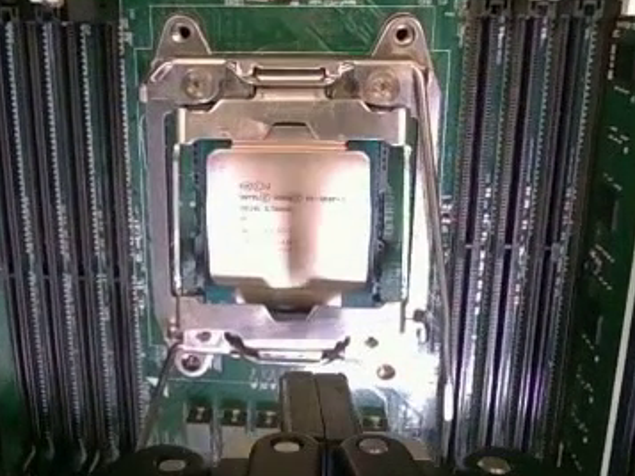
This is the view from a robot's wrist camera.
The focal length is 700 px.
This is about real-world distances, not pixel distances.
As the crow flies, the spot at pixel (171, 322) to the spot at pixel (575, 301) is 4 inches.
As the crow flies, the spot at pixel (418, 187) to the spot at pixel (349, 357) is 2 inches.
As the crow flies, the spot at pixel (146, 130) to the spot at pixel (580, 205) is 4 inches.
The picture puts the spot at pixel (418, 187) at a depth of 7 inches.
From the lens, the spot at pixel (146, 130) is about 7 inches away.
